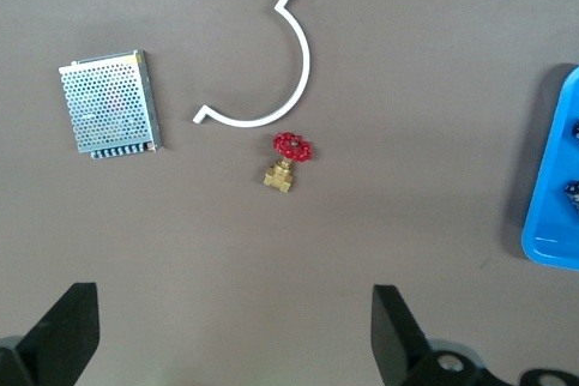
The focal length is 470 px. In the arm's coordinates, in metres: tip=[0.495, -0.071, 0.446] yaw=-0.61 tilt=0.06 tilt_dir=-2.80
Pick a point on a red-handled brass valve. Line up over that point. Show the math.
Red-handled brass valve: pixel (285, 162)
Spot straight below the gripper: (267, 135)
Gap right in the picture ~ 0.023 m
Gap up in the picture ~ -0.034 m
Picture right, in the arm's axes = (cos(yaw), sin(yaw)) = (cos(-0.61), sin(-0.61)) = (0.820, -0.573)
Picture up, in the arm's axes = (-sin(yaw), cos(yaw)) = (0.573, 0.820)
Move = gap right * picture right + gap up * picture up = 0.023 * (0.820, -0.573) + (-0.034) * (0.573, 0.820) = (-0.001, -0.041) m
New position = tip + move = (0.495, -0.071) + (-0.001, -0.041) = (0.494, -0.112) m
Distance to move = sqrt((-0.001)**2 + (-0.041)**2) = 0.041 m
Lined up to begin with (within 0.02 m)? 0.041 >= 0.02, so no
